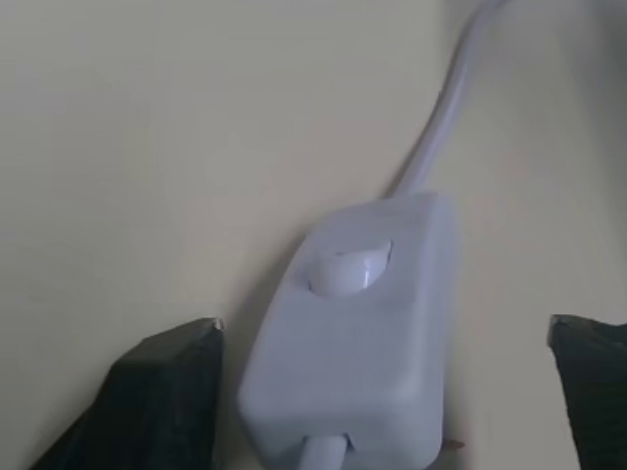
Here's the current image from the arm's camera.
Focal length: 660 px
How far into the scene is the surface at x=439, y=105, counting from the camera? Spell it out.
eighteen centimetres
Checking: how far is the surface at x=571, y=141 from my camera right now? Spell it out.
twenty centimetres
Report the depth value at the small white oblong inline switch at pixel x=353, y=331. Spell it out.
nine centimetres
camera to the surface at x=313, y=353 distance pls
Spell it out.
nine centimetres
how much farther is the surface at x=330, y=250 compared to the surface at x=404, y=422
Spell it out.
three centimetres
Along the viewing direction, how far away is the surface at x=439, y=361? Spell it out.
nine centimetres
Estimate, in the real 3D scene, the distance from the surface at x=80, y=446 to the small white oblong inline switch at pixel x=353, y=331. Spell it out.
four centimetres
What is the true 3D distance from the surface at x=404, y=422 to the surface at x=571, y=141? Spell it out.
fourteen centimetres
